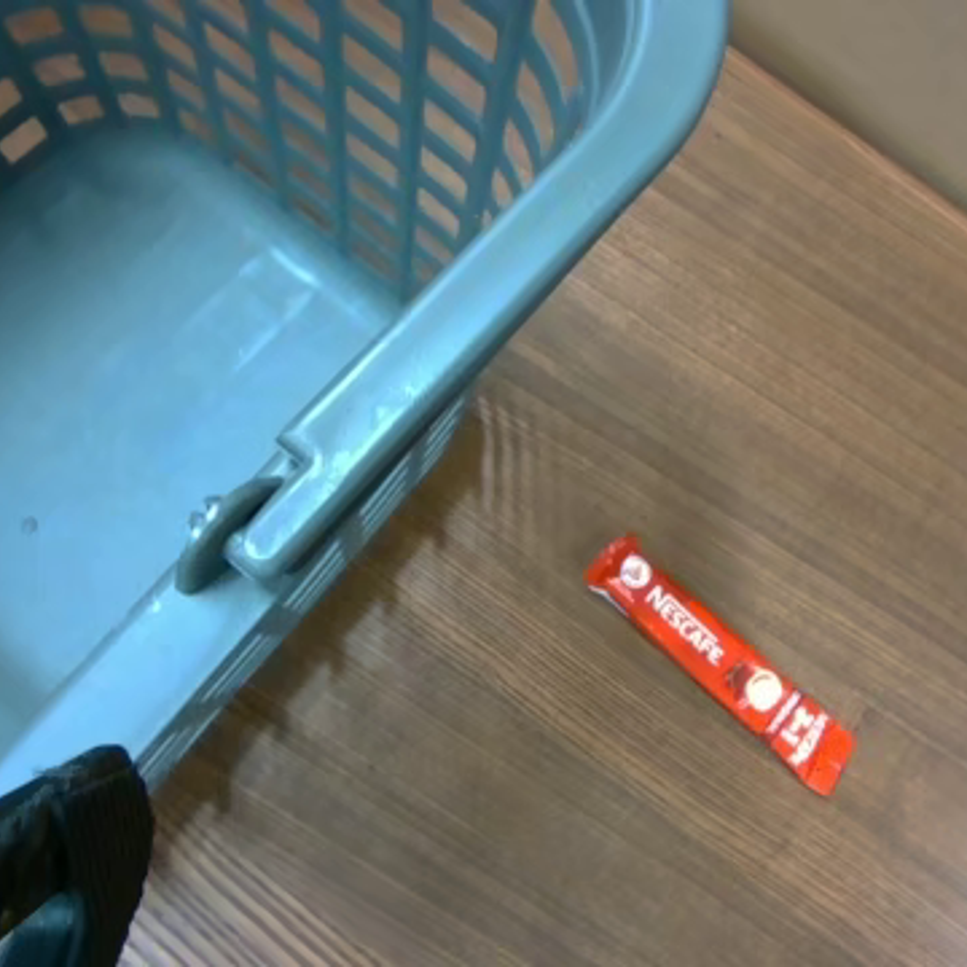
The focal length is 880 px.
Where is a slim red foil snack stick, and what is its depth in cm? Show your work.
Location: (812, 742)
Edge pixels: (602, 552), (840, 770)
Size in the image = sqrt((840 - 602)**2 + (770 - 552)**2) = 323 px
True size ~ 15.5 cm
Depth = focal length * true size / size in the image = 880 * 15.5 / 323 = 42.2 cm
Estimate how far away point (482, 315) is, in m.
0.144
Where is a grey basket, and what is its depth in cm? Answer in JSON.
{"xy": [149, 240], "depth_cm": 40.4}
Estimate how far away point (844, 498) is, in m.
0.461
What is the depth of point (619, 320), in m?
0.466
